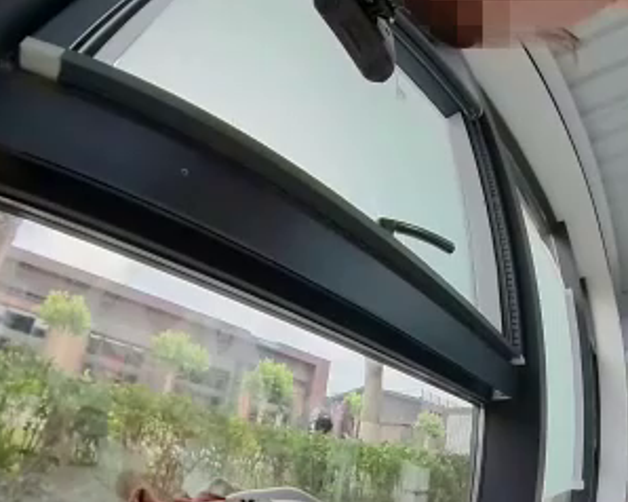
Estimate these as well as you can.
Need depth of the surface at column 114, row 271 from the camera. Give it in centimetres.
26.4cm

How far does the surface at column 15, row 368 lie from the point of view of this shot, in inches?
7.2in

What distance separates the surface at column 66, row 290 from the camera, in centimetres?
23.2cm

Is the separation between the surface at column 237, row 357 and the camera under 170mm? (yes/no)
No

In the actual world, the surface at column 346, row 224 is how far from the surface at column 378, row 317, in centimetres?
10.0cm

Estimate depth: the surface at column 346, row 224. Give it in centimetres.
32.7cm

